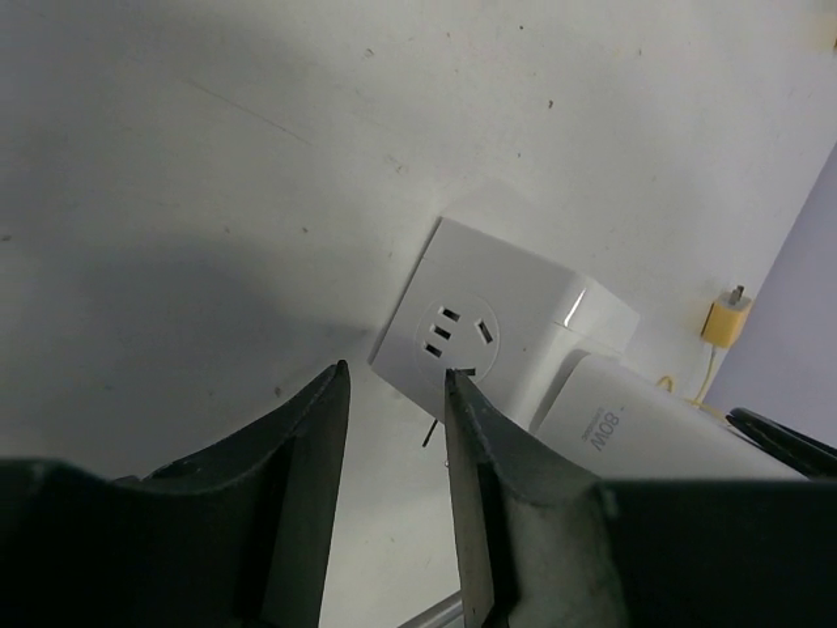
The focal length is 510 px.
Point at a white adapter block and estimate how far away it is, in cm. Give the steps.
Pixel: (492, 308)
Edges: (404, 295), (568, 375)
Apparent span = sqrt((568 - 404)^2 + (375 - 295)^2) = 182 px
True span ≈ 6.0 cm
Distance from the camera = focal length * true span / apparent span = 510 * 6.0 / 182 = 16.8 cm
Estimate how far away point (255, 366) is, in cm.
14.6
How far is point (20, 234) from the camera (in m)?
0.095
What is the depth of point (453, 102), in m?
0.157
